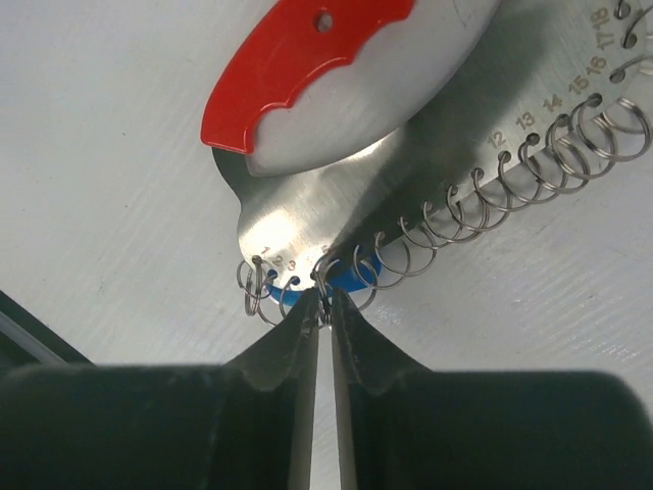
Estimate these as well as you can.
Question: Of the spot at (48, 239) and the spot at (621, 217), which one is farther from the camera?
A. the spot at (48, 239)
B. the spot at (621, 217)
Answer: A. the spot at (48, 239)

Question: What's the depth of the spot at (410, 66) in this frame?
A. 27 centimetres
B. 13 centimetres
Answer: B. 13 centimetres

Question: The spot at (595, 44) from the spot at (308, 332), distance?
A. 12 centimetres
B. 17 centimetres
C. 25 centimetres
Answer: A. 12 centimetres

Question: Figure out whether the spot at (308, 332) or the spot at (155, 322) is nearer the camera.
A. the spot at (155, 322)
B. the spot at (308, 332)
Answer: B. the spot at (308, 332)

